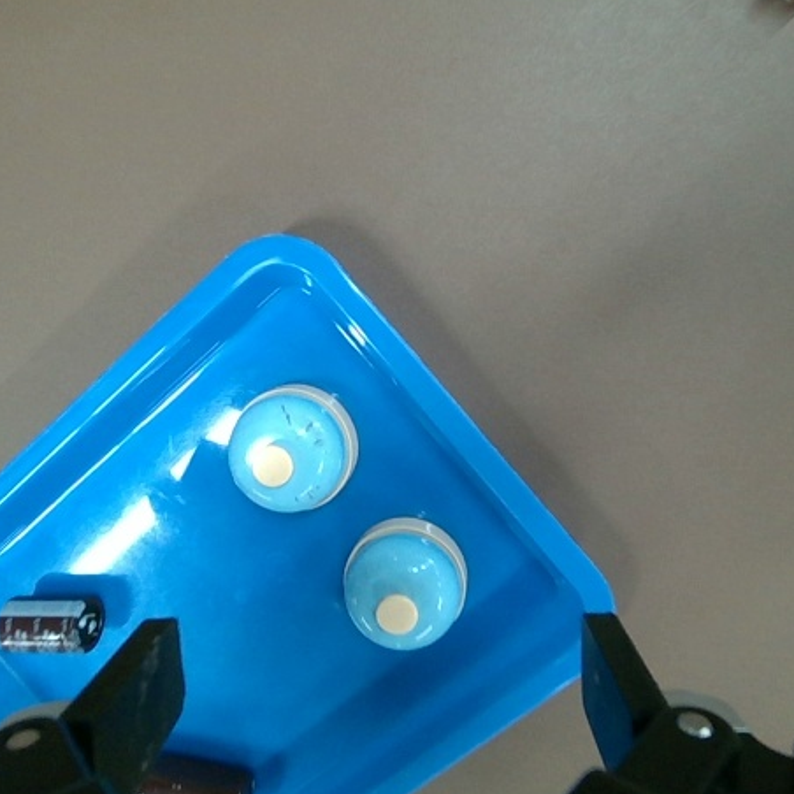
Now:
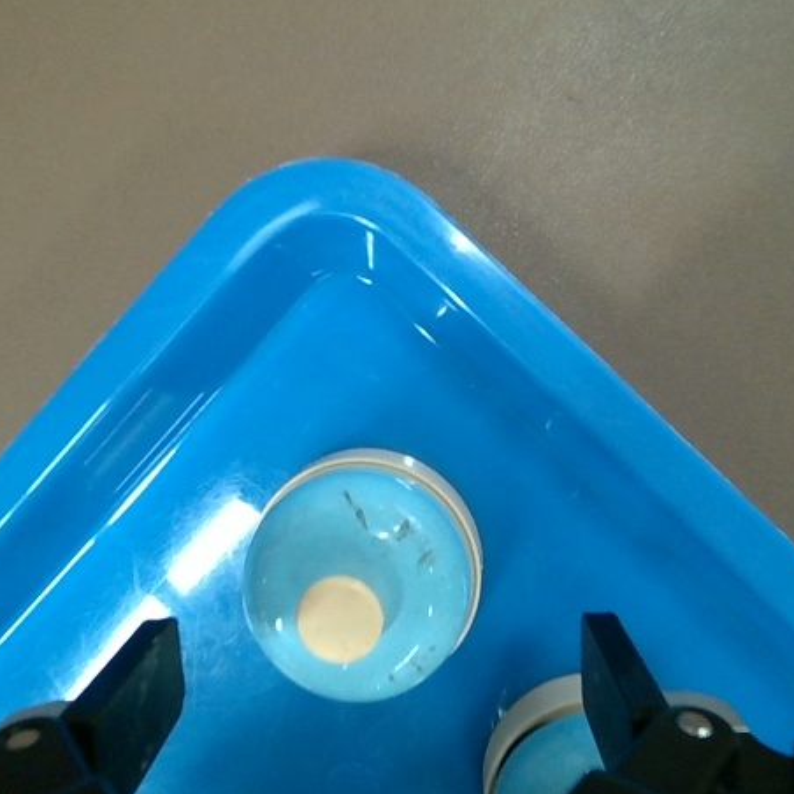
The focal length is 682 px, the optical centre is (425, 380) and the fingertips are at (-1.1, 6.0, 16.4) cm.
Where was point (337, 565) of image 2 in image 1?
[273, 440]
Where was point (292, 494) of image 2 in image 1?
[257, 404]
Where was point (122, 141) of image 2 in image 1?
[179, 196]
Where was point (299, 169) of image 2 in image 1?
[272, 239]
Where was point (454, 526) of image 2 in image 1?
[338, 427]
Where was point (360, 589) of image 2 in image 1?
[284, 453]
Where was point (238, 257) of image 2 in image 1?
[237, 281]
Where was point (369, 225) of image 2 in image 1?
[307, 273]
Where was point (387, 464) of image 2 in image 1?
[308, 394]
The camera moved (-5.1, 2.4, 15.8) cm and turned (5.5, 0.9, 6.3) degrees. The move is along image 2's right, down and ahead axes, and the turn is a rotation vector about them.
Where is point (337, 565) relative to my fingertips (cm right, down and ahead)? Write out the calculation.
In image 1: (273, 440)
Lens distortion: small
Without the rotation = (273, 440) rotated by (-5.5, -0.9, -6.3) degrees = (271, 524)
Shift in x = 271 - 337 = -66 px
Pixels from centre = 271 - 425 = -154 px
Depth = (focal length × move right - pixels from centre × move ahead) / shift = (682 × (-5.1) - (-154) × 15.8) / (-66) = (-3478.2 - (-2433.2)) / (-66) = -1045 / (-66) = 15.8 cm
Right of the camera = (x - centre x) × depth / focal length = (337 - 425) × 15.8 / 682 = -2.0 cm
Down from the camera = (y - centre y) × depth / focal length = (565 - 380) × 15.8 / 682 = 4.3 cm
Offset = (right, down, depth) - fingertips = (-2.0, 4.3, 15.8) - (-1.1, 6.0, 16.4) = (-0.9, -1.7, -0.6) cm
Between the fingers? maybe
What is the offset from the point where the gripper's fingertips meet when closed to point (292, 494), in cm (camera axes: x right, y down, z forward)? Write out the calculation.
In image 1: (257, 404)
Lens distortion: small
Without the rotation = (257, 404) rotated by (-5.5, -0.9, -6.3) degrees = (251, 489)
Shift in x = 251 - 292 = -41 px
Pixels from centre = 251 - 425 = -174 px
Depth = (focal length × move right - pixels from centre × move ahead) / shift = (682 × (-5.1) - (-174) × 15.8) / (-41) = (-3478.2 - (-2749.2)) / (-41) = -729 / (-41) = 17.8 cm
Right of the camera = (x - centre x) × depth / focal length = (292 - 425) × 17.8 / 682 = -3.5 cm
Down from the camera = (y - centre y) × depth / focal length = (494 - 380) × 17.8 / 682 = 3.0 cm
Offset = (right, down, depth) - fingertips = (-3.5, 3.0, 17.8) - (-1.1, 6.0, 16.4) = (-2.4, -3.0, 1.4) cm
Between the fingers? no
